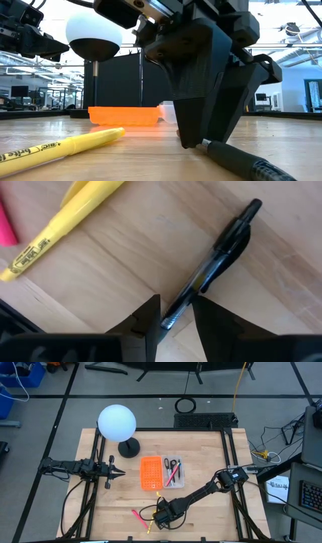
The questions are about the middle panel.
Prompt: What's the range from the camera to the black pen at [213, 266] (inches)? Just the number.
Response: 3.7

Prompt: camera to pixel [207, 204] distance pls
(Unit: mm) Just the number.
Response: 91

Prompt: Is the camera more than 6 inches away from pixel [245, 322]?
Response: no

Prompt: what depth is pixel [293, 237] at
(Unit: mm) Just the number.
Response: 89

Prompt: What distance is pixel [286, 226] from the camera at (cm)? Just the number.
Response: 8.8

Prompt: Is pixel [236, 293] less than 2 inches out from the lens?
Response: no

